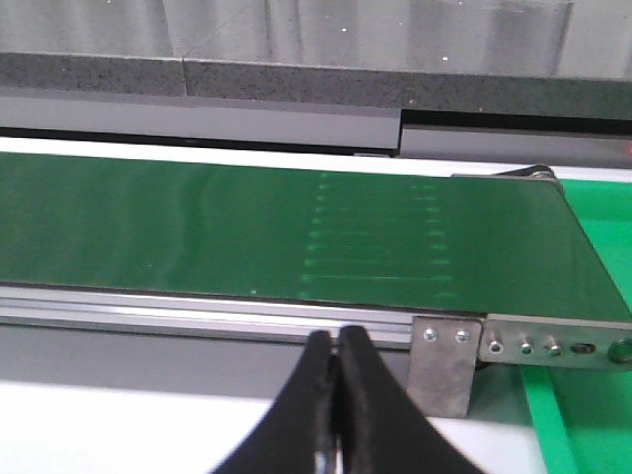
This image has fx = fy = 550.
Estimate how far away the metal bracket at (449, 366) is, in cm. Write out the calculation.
Physical size ≈ 3.3 cm
Edge pixels: (409, 363), (474, 369)
Apparent size = √((474 - 409)² + (369 - 363)²) = 65 px
Depth = focal length × physical size / apparent size = 550 × 3.3 / 65 = 27.9 cm
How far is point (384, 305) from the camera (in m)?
0.275
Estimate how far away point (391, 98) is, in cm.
54.7
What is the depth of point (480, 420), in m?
0.303
